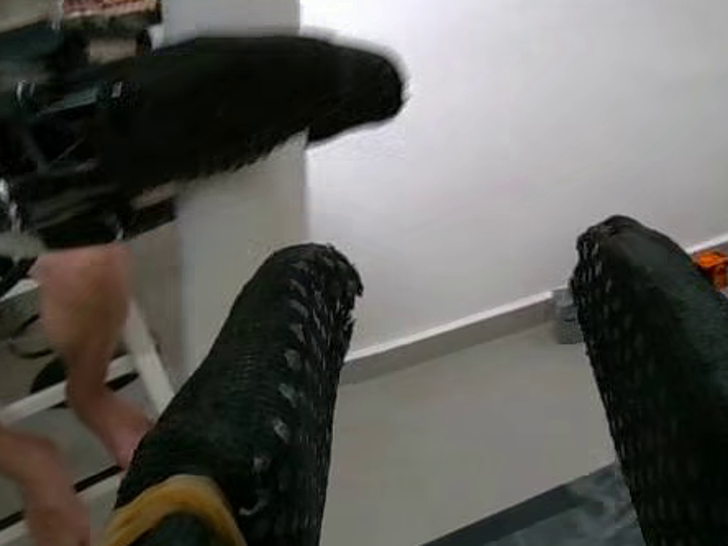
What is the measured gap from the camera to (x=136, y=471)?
65mm

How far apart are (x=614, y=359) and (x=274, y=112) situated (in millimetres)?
97

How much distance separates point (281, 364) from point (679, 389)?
0.131 feet

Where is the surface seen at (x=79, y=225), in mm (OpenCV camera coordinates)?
(-73, -12, 174)

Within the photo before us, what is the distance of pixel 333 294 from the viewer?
0.09 m

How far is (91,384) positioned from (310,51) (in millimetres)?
903

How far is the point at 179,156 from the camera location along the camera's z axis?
0.480 feet

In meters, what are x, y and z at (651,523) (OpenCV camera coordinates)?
(0.031, 0.027, 0.070)

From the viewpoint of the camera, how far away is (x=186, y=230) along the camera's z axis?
175 millimetres

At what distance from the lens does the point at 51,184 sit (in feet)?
0.52

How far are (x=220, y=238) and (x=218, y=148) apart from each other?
0.03 metres

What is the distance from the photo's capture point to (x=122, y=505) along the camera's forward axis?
66mm

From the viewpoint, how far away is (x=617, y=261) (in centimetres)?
8.2

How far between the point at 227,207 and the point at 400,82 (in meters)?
0.06

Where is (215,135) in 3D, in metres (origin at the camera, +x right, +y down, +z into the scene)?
(-0.032, -0.030, 0.146)

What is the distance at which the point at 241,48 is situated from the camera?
0.14 m

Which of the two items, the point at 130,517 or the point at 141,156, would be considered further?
the point at 141,156

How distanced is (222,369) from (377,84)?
11.8 centimetres

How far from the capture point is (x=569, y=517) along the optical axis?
0.30 metres
